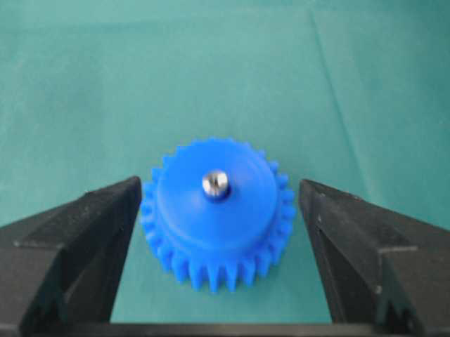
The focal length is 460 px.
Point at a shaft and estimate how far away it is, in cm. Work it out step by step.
Location: (216, 182)
Edge pixels: (213, 171), (218, 199)
Apparent size = √((218 - 213)² + (199 - 171)²) = 28 px
Real size ≈ 1.4 cm
Distance = focal length × real size / apparent size = 460 × 1.4 / 28 = 23.0 cm
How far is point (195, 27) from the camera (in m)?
0.33
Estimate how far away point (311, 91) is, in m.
0.30
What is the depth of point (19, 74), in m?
0.31
